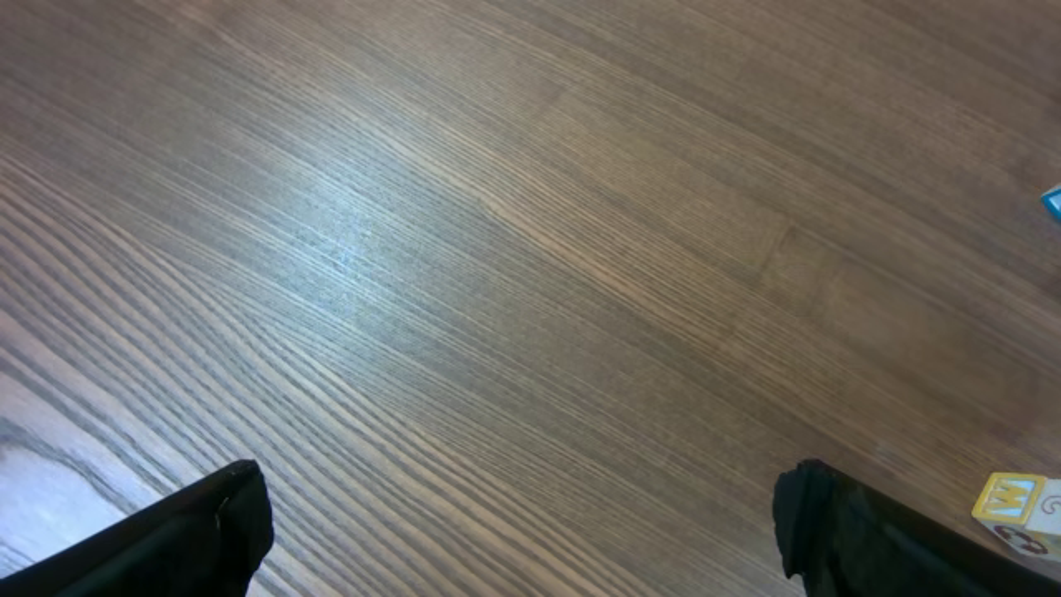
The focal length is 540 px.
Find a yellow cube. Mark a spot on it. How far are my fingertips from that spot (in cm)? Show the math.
Where the fingertips would meet: pixel (526, 489), depth ≈ 9.5 cm
Yellow cube: pixel (1018, 504), depth ≈ 27.4 cm
Ahead = object depth - fingertip depth = 27.4 - 9.5 = 17.9 cm
Right of the fingertips ≈ 25.1 cm
Down from the fingertips ≈ 7.2 cm
Distance = √(ahead² + right² + down²) = √(17.9² + 25.1² + 7.2²) = 31.7 cm
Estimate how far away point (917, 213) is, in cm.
34.0
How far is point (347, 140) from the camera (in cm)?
32.5
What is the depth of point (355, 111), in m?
0.330
